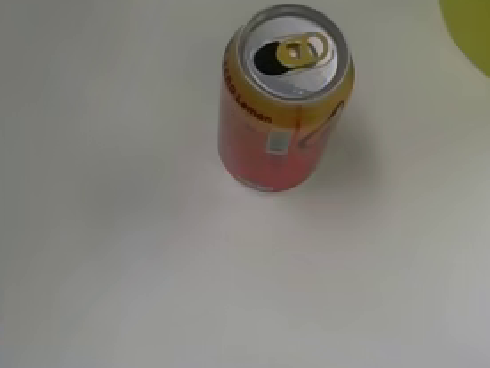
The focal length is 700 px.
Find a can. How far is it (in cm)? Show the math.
Position in the image: (284, 121)
Edges: (220, 93), (346, 102)
Span in pixels = sqrt((346 - 220)^2 + (102 - 93)^2) = 126 px
Physical span ≈ 6.2 cm
Distance from the camera = focal length * physical span / span in pixels = 700 * 6.2 / 126 = 34.4 cm
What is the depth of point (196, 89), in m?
0.460
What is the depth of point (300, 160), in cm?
38.6
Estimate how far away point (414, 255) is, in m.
0.428
